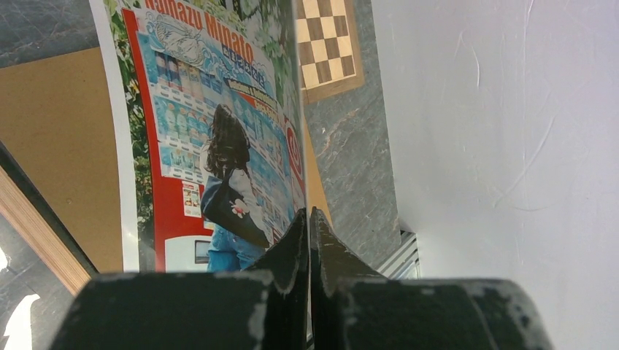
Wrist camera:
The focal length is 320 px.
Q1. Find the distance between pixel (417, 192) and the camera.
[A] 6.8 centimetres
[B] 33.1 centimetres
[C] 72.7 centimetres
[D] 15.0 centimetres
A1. [C]

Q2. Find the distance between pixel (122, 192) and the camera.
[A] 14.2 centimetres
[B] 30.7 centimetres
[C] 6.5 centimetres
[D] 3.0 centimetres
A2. [B]

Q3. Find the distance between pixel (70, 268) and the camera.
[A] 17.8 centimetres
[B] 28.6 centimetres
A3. [B]

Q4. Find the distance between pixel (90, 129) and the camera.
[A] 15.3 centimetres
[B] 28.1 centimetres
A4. [B]

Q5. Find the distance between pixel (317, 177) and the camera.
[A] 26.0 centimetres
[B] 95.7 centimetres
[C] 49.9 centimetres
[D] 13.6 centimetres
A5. [C]

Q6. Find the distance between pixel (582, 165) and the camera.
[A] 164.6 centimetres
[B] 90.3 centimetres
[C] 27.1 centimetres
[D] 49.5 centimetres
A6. [D]

